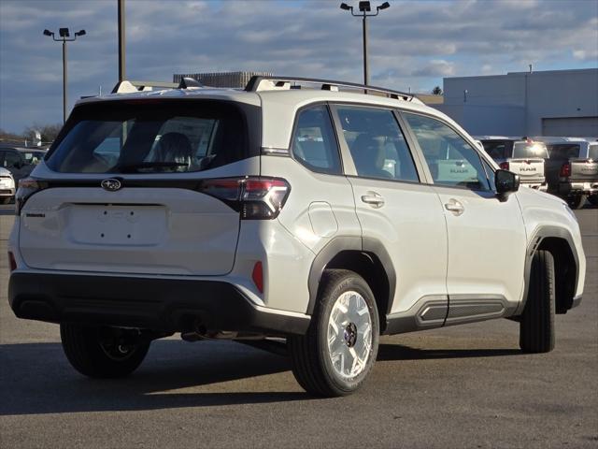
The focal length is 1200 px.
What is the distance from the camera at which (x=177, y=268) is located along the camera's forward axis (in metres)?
6.75

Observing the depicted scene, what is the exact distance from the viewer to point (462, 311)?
8.33 m

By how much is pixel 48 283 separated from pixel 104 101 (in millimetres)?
1161

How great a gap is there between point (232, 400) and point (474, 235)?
219cm

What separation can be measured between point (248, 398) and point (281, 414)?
1.92ft

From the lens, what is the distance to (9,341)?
31.9 ft

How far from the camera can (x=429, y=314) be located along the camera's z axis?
7973 mm

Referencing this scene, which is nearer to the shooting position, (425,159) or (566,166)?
(425,159)

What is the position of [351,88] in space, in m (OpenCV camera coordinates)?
(0.35, -0.90, 7.93)

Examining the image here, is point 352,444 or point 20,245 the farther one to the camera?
point 20,245

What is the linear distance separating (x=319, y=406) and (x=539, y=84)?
60626 millimetres

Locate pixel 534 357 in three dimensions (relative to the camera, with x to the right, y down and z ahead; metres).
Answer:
(1.76, 0.99, 8.98)

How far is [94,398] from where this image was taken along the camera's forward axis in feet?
24.2

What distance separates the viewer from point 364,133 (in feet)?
25.3

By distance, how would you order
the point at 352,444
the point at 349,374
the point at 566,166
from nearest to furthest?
the point at 352,444
the point at 349,374
the point at 566,166

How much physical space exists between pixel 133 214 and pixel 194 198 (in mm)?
428

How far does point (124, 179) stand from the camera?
6906 millimetres

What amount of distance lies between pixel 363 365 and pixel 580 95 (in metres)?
59.6

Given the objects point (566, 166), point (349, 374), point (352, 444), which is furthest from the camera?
point (566, 166)

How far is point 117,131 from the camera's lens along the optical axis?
729cm

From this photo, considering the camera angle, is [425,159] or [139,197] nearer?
[139,197]

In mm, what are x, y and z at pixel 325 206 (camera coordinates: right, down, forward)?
(156, -107, 7039)

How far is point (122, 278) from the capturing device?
270 inches
